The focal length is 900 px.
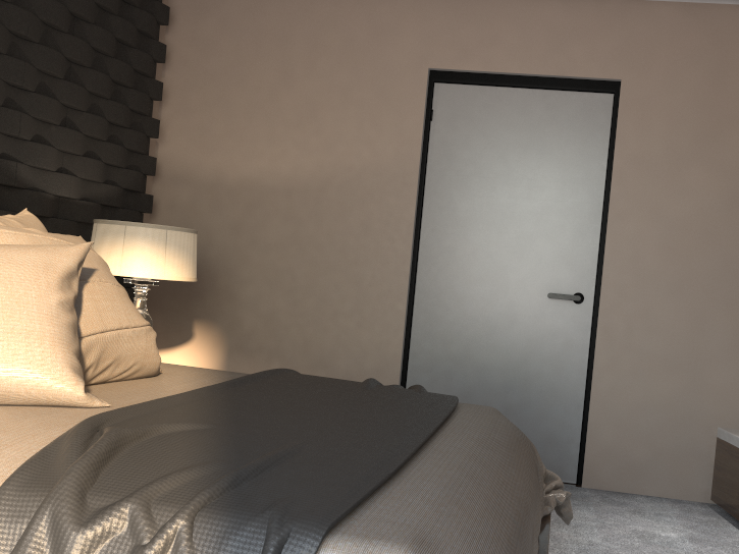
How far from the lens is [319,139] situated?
486cm

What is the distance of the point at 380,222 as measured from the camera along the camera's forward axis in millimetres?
4768

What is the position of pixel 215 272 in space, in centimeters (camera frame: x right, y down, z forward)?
(-83, -2, 497)

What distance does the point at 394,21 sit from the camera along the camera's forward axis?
477 cm

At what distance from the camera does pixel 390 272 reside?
15.6 ft

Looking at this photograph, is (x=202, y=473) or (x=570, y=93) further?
(x=570, y=93)

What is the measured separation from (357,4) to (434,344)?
6.08 ft

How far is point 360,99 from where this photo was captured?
4806mm

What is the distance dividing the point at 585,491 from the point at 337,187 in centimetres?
204

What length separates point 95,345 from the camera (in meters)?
2.33

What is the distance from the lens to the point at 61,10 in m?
3.93

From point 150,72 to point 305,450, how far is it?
3447 millimetres

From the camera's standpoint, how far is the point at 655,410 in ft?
14.5

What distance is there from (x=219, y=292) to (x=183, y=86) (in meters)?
1.15

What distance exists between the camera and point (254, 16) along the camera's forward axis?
4.96 m

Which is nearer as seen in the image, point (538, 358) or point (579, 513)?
point (579, 513)

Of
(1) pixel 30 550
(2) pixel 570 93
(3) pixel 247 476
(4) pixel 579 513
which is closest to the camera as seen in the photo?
(1) pixel 30 550

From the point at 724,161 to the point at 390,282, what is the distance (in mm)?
1806

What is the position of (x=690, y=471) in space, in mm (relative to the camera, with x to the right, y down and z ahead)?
(1612, 977, 4369)

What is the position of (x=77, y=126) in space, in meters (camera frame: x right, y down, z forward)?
(-1.30, -0.67, 4.19)

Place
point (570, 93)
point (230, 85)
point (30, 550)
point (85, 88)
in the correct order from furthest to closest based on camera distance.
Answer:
point (230, 85)
point (570, 93)
point (85, 88)
point (30, 550)

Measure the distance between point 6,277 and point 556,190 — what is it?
3.14 metres

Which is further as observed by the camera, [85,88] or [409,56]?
[409,56]
